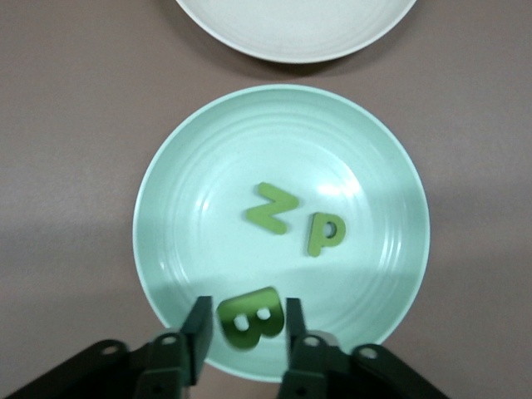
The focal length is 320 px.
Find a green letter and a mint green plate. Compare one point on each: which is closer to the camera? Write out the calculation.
Green letter: pixel (250, 305), depth ≈ 16.6 cm
Mint green plate: pixel (303, 140), depth ≈ 23.2 cm
Compare the depths: 16.6 < 23.2
Closer to the camera: green letter
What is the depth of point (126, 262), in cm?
23.6
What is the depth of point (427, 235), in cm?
21.7
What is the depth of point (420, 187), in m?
0.217
